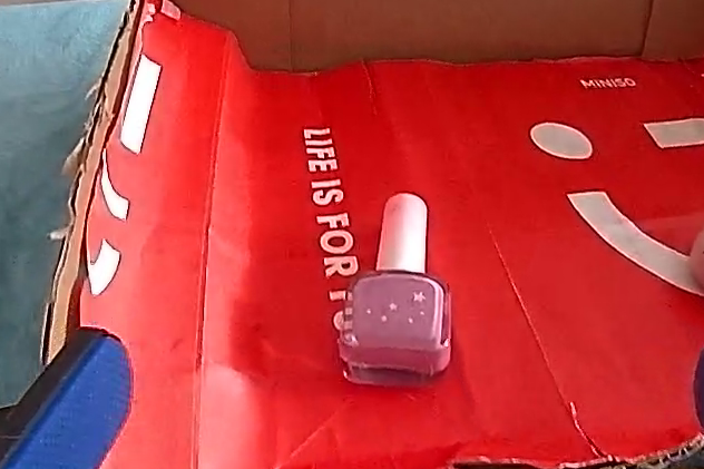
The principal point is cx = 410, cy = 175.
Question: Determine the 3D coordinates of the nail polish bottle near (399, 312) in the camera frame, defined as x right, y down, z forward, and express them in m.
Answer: (-0.003, 0.054, 0.214)

